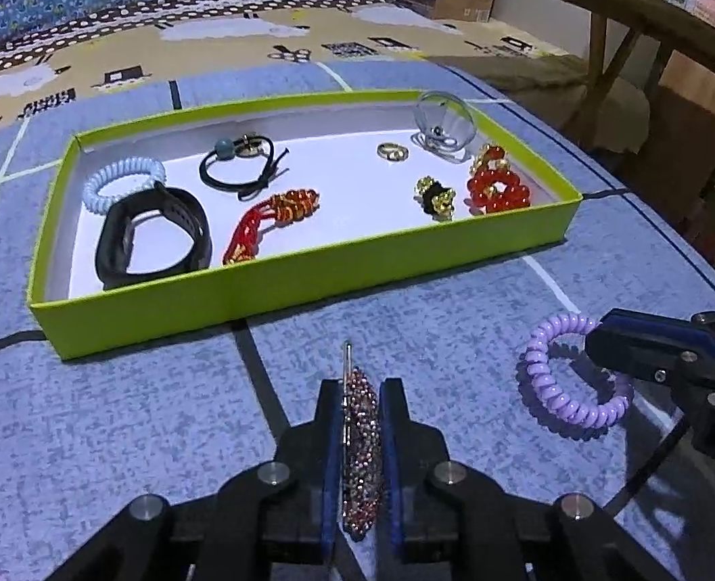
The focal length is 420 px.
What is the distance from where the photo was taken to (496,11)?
1.20 meters

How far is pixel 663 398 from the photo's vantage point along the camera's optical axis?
160mm

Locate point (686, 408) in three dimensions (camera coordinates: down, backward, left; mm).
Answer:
(41, -105, -112)

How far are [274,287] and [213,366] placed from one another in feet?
0.13

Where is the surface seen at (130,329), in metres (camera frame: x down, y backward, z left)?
(0.015, -0.143, 0.088)

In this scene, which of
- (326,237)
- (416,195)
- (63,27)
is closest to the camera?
(326,237)

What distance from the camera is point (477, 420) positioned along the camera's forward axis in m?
0.15

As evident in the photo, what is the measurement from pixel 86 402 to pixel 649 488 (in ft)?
0.75

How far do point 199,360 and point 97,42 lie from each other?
0.99 m

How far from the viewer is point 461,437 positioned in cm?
14.3

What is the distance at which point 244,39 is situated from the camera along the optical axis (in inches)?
28.19

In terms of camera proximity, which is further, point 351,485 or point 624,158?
point 624,158

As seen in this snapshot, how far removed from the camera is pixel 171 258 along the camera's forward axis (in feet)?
0.61

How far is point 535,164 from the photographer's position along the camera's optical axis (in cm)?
24.3

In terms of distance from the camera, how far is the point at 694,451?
13.8cm

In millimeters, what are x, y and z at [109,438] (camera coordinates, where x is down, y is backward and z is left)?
(53, -123, 89)

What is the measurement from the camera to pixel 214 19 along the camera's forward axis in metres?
0.88

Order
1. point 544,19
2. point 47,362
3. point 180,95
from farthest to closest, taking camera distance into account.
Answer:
point 544,19
point 180,95
point 47,362

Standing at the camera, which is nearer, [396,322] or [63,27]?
[396,322]

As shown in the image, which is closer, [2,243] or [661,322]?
[661,322]

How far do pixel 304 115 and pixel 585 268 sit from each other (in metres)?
0.21

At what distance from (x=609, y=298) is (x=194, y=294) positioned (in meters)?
0.21

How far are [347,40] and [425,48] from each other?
170 millimetres
